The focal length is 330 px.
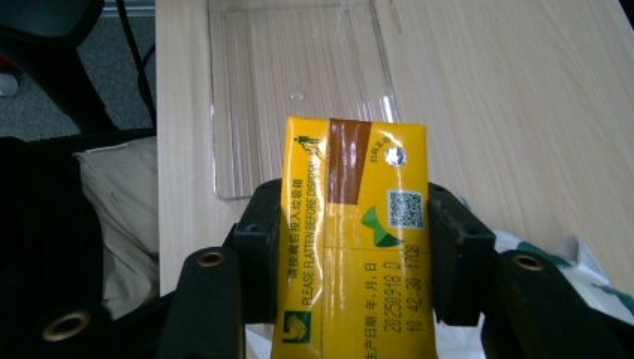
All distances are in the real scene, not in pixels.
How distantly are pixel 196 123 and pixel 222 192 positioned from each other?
8.2cm

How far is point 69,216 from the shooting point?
0.363 m

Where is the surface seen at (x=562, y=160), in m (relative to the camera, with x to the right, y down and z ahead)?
(0.274, -0.021, 0.359)

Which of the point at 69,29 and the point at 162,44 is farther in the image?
the point at 162,44

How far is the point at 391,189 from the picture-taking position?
0.240 ft

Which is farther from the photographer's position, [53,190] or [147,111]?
[147,111]

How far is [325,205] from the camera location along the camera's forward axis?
0.236 feet

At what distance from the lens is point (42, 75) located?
0.422m

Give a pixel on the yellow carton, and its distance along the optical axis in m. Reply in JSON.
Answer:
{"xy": [352, 240], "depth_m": 0.070}

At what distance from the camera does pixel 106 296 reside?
36.0 cm

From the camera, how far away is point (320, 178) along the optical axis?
0.074 m

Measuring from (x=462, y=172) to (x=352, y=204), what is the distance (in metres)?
0.314

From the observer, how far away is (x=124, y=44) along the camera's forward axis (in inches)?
42.17

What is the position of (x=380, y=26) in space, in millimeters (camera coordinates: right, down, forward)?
(79, -189, 399)

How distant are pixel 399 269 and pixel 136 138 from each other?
565 millimetres

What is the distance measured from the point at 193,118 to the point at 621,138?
0.483 m

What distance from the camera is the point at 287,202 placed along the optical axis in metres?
0.074

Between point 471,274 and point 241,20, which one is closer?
point 471,274
